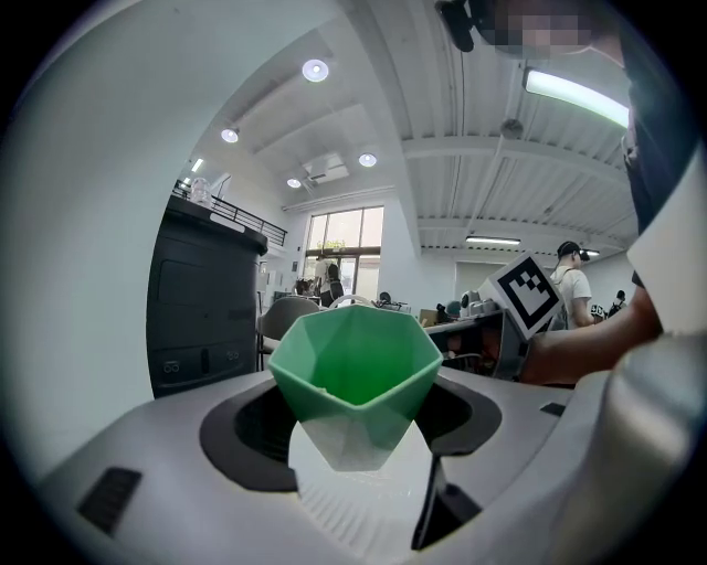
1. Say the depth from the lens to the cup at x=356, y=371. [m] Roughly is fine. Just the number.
0.11
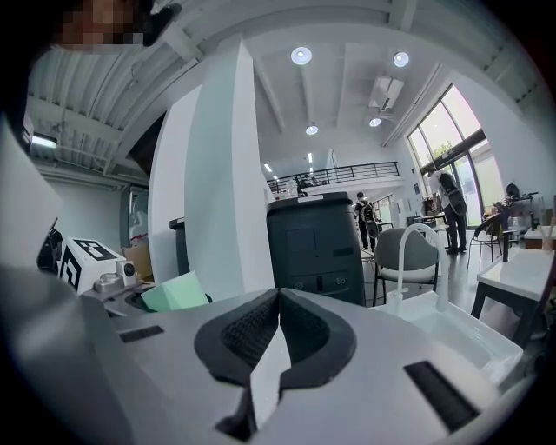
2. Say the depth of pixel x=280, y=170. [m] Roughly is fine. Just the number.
6.27
